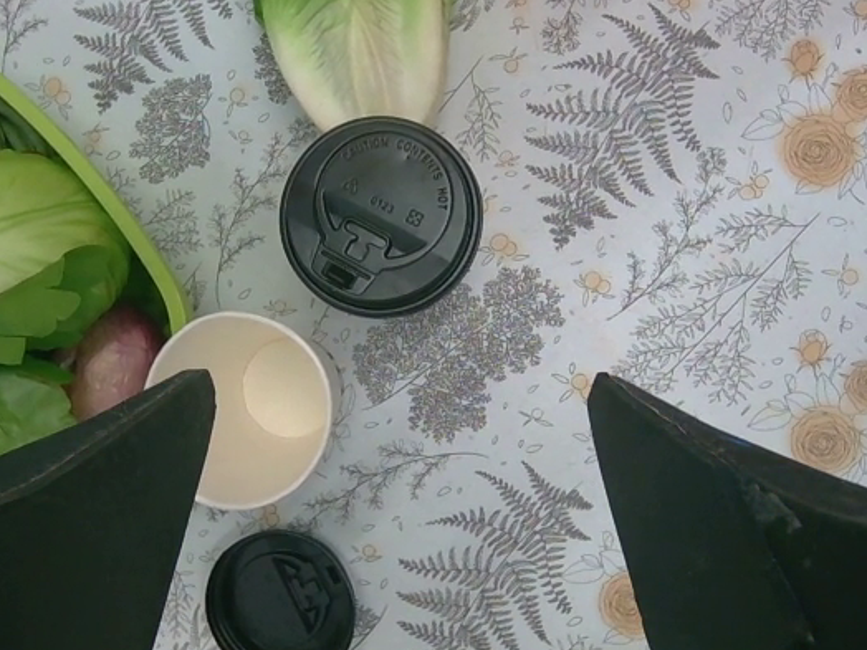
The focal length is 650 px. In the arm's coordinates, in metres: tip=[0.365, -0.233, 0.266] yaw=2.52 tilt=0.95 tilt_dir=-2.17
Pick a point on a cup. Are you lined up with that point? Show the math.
Cup: at (275, 382)
Spot straight below the gripper: (423, 367)
Gap right in the picture ~ -0.089 m
Gap up in the picture ~ -0.010 m
Picture right, in the arm's axes = (cos(yaw), sin(yaw)) = (cos(2.52), sin(2.52)) = (-0.813, 0.582)
Picture up, in the arm's axes = (-sin(yaw), cos(yaw)) = (-0.582, -0.813)
Move = gap right * picture right + gap up * picture up = -0.089 * (-0.813, 0.582) + (-0.010) * (-0.582, -0.813) = (0.078, -0.044) m
Goal = tip + move = (0.365, -0.233) + (0.078, -0.044) = (0.443, -0.277) m
Length of the move = sqrt(0.078**2 + (-0.044)**2) = 0.090 m
Lined up (within 0.02 m)? 0.090 >= 0.02, so no
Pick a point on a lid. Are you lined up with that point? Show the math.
Lid: at (381, 209)
Spot straight below the gripper: (423, 367)
Gap right in the picture ~ -0.016 m
Gap up in the picture ~ 0.070 m
Picture right, in the arm's axes = (cos(yaw), sin(yaw)) = (cos(2.52), sin(2.52)) = (-0.813, 0.582)
Picture up, in the arm's axes = (-sin(yaw), cos(yaw)) = (-0.582, -0.813)
Move = gap right * picture right + gap up * picture up = -0.016 * (-0.813, 0.582) + 0.070 * (-0.582, -0.813) = (-0.028, -0.066) m
Goal = tip + move = (0.365, -0.233) + (-0.028, -0.066) = (0.337, -0.299) m
Length of the move = sqrt((-0.028)**2 + (-0.066)**2) = 0.072 m
Lined up (within 0.02 m)? 0.072 >= 0.02, so no
